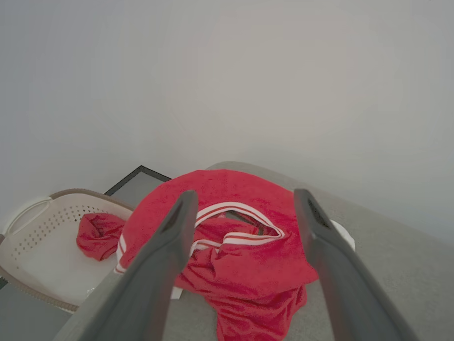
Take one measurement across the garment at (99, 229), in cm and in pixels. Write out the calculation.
Physical span: about 10.7 cm
Opposite edges: (91, 257), (105, 213)
Span in the image = sqrt((105 - 91)^2 + (257 - 213)^2) = 46 px
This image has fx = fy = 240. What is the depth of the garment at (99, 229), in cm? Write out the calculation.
Distance = focal length * physical span / span in the image = 240 * 10.7 / 46 = 55.8 cm
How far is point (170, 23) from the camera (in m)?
0.55
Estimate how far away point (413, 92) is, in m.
0.46
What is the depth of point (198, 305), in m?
0.28
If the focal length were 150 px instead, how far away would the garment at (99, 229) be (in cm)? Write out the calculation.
Distance = focal length * physical span / span in the image = 150 * 10.7 / 46 = 34.9 cm
